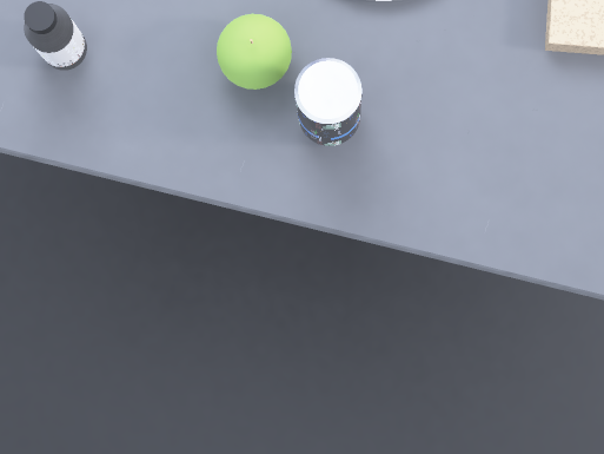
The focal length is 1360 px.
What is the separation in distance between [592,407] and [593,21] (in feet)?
3.207

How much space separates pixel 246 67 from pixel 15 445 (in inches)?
43.08

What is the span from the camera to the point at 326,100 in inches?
52.13

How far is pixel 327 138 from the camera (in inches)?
55.02

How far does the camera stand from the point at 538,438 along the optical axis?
7.325ft

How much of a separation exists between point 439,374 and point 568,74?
90.4 cm

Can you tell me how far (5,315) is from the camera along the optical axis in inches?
90.01

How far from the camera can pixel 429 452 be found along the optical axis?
2235 millimetres

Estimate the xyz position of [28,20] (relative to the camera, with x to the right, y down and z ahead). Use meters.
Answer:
(-0.268, -0.202, 1.342)

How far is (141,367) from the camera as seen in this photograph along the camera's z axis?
7.441 ft

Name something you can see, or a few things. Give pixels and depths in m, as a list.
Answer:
- can (329,100): 1.324 m
- bottle (54,35): 1.364 m
- box (591,11): 1.422 m

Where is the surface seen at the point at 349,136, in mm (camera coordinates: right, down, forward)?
(49, -95, 1422)

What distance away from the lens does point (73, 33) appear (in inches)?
54.81

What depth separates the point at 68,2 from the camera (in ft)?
4.827
